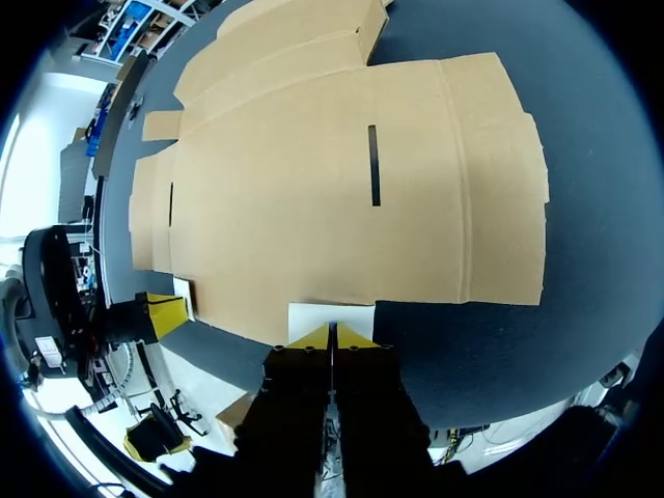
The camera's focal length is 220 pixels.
* **the point at (x=198, y=269) depth from viewpoint (centimetres):** 15
* **direct distance the box at (x=342, y=187)–the point at (x=248, y=241) (centimetres):** 7
* **the box at (x=342, y=187) camera range (centimetres):** 11
* **measured depth of the point at (x=162, y=190) (centimetres):** 18
* **range to the point at (x=407, y=276) (centimetres):** 10
